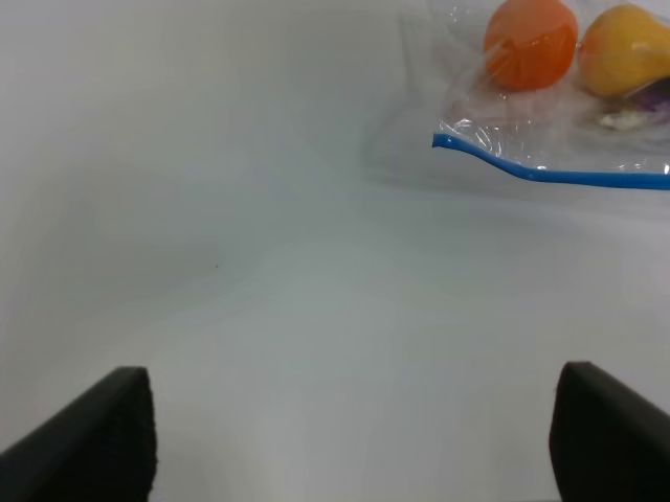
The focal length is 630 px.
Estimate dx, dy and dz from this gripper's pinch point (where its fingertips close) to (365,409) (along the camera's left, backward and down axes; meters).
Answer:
(-0.010, -0.226, 0.055)

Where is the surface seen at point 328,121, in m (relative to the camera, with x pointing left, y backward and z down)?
(0.009, -0.478, -0.100)

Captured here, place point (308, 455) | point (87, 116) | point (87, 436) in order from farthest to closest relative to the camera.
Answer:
point (87, 116)
point (308, 455)
point (87, 436)

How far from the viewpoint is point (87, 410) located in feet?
0.334

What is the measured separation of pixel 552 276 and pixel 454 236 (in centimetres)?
6.7

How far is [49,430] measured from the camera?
93 millimetres

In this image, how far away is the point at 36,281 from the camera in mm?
376

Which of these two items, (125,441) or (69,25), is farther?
(69,25)

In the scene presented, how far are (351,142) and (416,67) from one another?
0.106m

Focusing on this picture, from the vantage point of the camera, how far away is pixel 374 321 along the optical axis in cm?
38.2

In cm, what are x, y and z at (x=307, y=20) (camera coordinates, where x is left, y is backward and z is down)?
(2.9, -54.7, -20.1)

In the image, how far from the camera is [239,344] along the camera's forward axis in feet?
1.197

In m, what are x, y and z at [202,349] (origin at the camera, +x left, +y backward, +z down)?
(0.078, -0.361, 0.054)

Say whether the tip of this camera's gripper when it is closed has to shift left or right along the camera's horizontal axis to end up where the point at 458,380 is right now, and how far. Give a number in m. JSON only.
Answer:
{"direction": "right", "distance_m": 0.064}

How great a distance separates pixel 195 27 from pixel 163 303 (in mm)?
266

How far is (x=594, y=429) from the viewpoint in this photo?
0.348 ft

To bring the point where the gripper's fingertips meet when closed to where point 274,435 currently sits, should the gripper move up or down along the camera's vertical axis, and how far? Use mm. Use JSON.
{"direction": "down", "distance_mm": 65}

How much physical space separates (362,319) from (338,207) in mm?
88

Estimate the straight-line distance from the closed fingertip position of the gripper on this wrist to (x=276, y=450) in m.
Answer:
0.224

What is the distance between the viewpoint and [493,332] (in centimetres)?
38.5

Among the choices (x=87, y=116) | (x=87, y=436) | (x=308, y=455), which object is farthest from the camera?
(x=87, y=116)

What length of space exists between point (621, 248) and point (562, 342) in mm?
93

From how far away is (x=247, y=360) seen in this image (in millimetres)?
360

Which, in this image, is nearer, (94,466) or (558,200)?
(94,466)

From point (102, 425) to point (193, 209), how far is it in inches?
12.99

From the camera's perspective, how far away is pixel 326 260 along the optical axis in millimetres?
404
